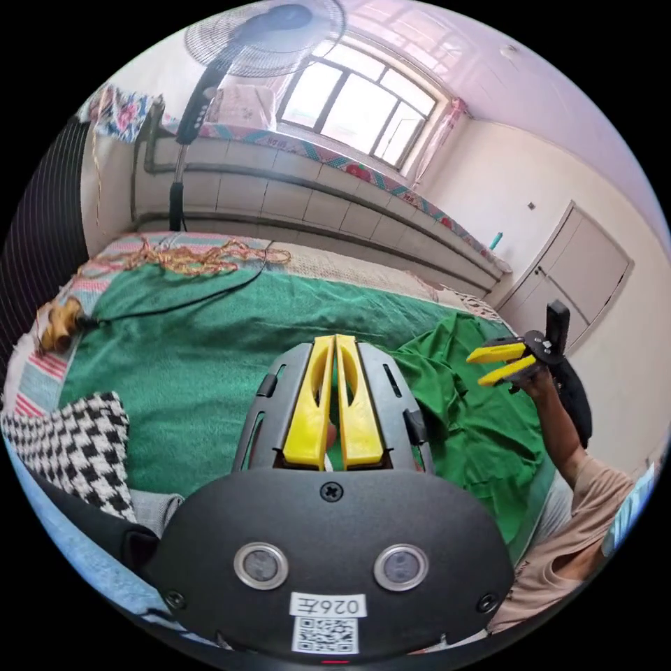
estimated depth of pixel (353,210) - 53in
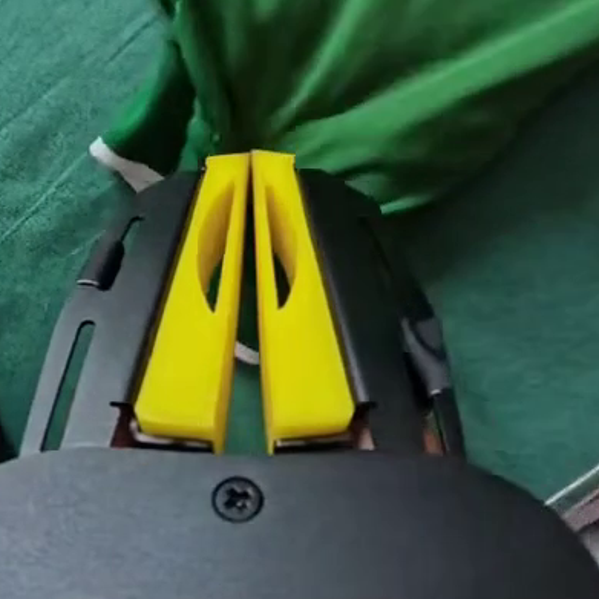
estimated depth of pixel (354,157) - 9in
